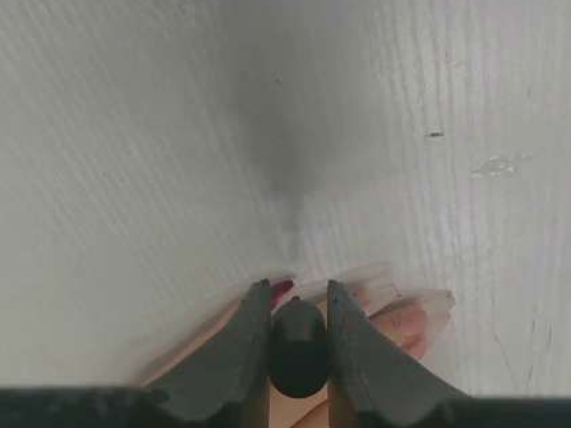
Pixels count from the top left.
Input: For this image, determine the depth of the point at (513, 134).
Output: 152 millimeters.
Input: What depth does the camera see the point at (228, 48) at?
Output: 141 millimeters.
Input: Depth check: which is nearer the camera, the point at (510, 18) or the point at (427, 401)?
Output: The point at (427, 401).
